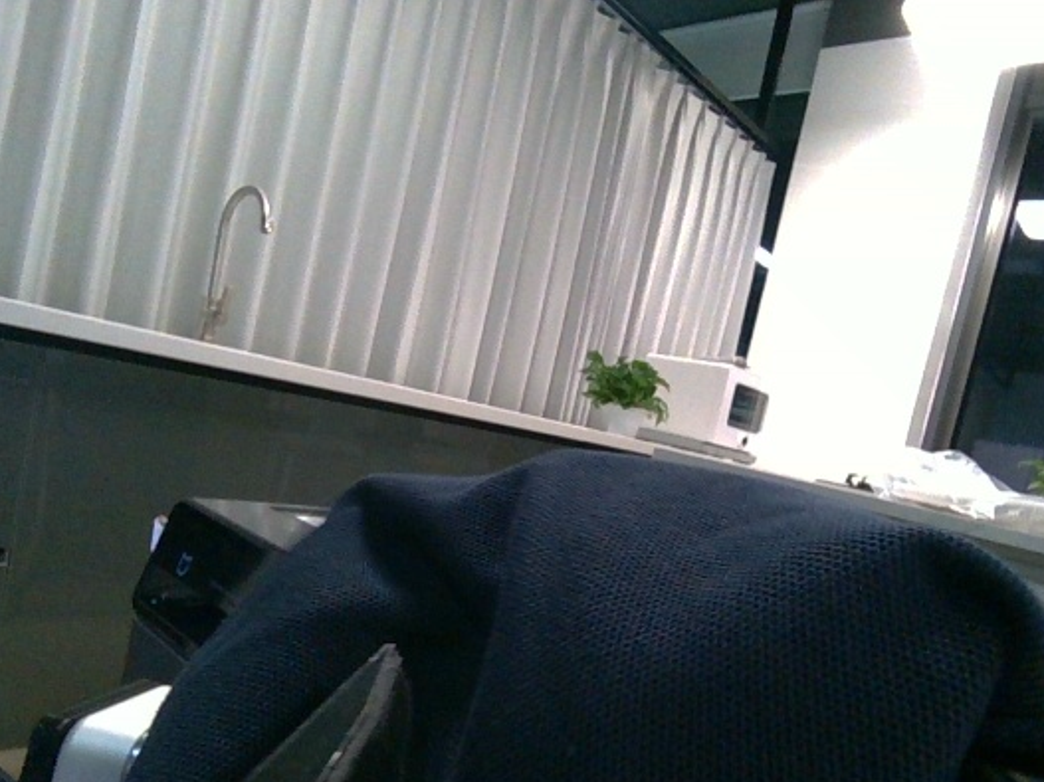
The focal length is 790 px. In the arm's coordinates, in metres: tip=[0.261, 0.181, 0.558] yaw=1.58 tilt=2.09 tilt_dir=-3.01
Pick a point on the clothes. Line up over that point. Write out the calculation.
Clothes: pixel (714, 575)
Going straight down, the gripper lands at: (617, 659)
Offset right in the picture ≈ 0.005 m
Offset up in the picture ≈ -0.020 m (as if seen from straight overhead; perspective puts the point's pixel above the landing spot)
Picture right, in the arm's axes = (cos(yaw), sin(yaw)) = (cos(1.58), sin(1.58)) = (-0.009, 1.000)
Picture up, in the arm's axes = (-sin(yaw), cos(yaw)) = (-1.000, -0.009)
Move = offset right × picture right + offset up × picture up = 0.005 × (-0.009, 1.000) + (-0.020) × (-1.000, -0.009) = (0.020, 0.005) m
New position = tip + move = (0.261, 0.181) + (0.020, 0.005) = (0.281, 0.186) m
Distance to move = √(0.020² + 0.005²) = 0.021 m
Lined up before moving (within 0.02 m)? 0.021 ≥ 0.02, so no
